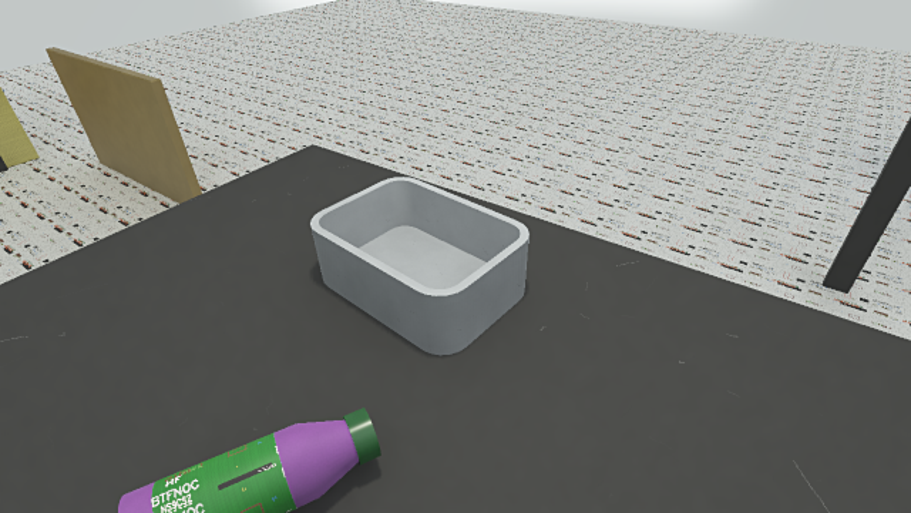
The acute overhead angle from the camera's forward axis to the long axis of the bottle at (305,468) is 63°.
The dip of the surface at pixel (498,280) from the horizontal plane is 90°.
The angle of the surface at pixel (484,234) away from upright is 0°.
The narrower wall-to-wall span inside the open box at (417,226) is 106 millimetres.
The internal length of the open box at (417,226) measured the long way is 153 millimetres.
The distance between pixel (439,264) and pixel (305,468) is 230 millimetres.
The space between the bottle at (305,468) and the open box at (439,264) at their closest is 79 millimetres.
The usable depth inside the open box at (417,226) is 52 millimetres.
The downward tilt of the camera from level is 36°.
